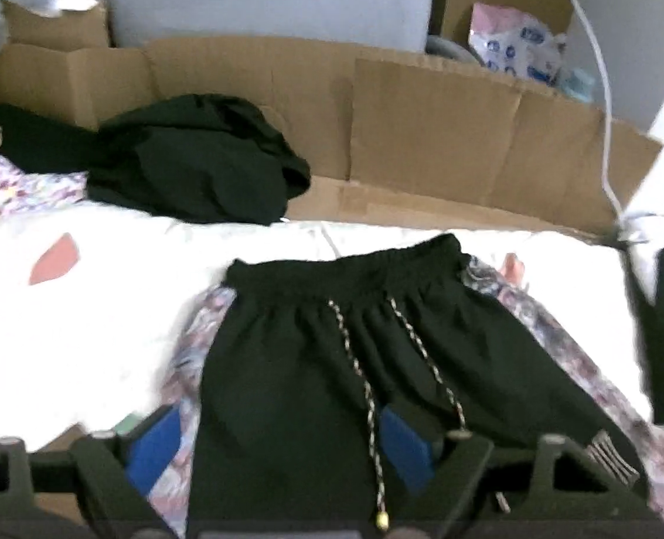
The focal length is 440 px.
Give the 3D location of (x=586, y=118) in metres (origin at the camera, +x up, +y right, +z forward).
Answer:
(0.198, 0.329, 0.463)

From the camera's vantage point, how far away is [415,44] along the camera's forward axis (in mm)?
530

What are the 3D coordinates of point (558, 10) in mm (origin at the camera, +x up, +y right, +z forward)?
(491, 436, 625)

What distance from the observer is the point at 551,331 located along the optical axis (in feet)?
1.608

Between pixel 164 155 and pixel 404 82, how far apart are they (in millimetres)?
314

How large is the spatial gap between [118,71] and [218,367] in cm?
46.1

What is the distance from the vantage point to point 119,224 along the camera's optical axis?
1.668 feet

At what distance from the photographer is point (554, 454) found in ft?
0.255

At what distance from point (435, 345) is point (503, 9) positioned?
2.072ft

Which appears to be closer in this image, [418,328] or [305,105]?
[418,328]

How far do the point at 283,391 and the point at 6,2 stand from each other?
63.6 cm

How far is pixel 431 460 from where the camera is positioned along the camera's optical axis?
90 mm

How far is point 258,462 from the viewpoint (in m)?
0.378

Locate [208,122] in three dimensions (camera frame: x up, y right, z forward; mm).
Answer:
(197, -158, 532)

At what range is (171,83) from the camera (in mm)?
562

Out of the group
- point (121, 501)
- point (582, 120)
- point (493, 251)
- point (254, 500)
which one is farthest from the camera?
point (493, 251)

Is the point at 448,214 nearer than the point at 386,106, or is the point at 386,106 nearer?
the point at 386,106

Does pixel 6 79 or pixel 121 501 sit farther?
pixel 6 79

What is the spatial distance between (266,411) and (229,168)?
313mm

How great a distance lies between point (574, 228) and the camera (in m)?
0.615

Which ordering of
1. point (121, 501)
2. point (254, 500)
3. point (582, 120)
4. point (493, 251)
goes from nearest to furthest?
point (121, 501) < point (254, 500) < point (582, 120) < point (493, 251)

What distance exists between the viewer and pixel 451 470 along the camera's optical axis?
76 mm

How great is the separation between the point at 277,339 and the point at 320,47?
35.7 centimetres
